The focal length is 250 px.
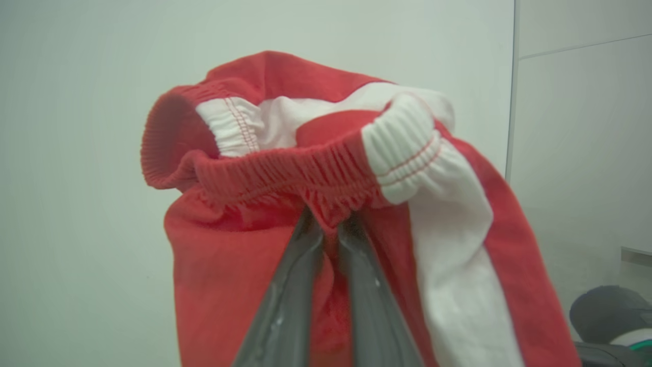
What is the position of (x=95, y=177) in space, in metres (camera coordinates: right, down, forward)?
(-0.413, -0.031, 0.416)

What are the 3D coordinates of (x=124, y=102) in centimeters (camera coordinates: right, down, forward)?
(-36.1, -16.5, 41.7)

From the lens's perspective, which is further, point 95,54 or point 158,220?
point 158,220

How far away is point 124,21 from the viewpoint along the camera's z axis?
39.3 cm

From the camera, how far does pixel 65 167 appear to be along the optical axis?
1.279 ft

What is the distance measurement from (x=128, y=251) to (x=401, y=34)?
30.25 inches

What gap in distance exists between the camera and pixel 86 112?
390 mm

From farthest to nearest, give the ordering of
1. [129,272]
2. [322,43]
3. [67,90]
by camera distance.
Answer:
[322,43] > [129,272] > [67,90]

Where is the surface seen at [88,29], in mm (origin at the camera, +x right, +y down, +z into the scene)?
(-390, -270, 368)

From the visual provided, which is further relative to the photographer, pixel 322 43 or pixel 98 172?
pixel 322 43

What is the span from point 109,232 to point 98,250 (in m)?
0.04

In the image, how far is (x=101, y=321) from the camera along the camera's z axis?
45.3cm

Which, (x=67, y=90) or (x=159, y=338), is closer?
(x=67, y=90)

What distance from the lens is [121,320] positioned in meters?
0.47

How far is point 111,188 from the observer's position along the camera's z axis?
1.424ft

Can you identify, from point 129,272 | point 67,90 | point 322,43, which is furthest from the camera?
point 322,43

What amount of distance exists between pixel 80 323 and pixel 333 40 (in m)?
0.82

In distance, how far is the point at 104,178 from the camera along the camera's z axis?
424 millimetres

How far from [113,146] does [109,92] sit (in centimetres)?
9.3

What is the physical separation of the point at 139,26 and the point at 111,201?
0.32m

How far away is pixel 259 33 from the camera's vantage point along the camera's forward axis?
52.2 centimetres

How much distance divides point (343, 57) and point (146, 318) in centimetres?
73.9

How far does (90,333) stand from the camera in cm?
44.4
